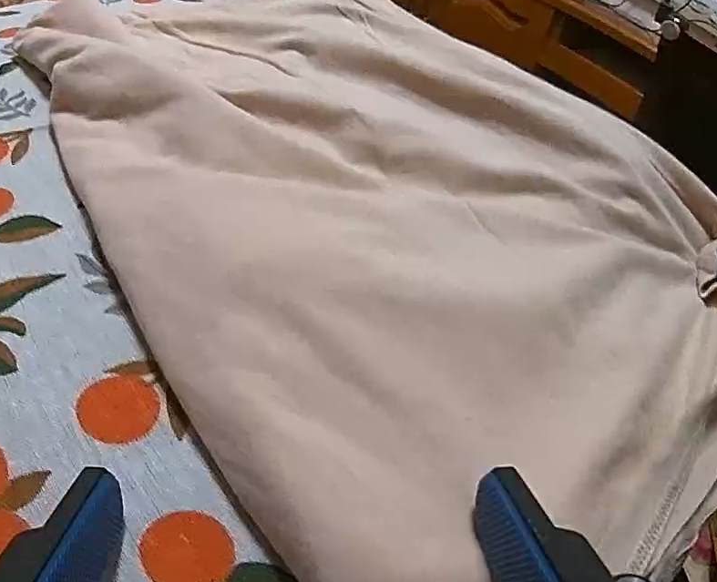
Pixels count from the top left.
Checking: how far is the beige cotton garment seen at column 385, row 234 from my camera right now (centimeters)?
17.9 cm
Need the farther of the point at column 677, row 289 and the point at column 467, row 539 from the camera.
the point at column 677, row 289
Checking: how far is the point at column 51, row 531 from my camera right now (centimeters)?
8.1 cm
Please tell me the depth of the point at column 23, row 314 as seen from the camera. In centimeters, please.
13.9 cm
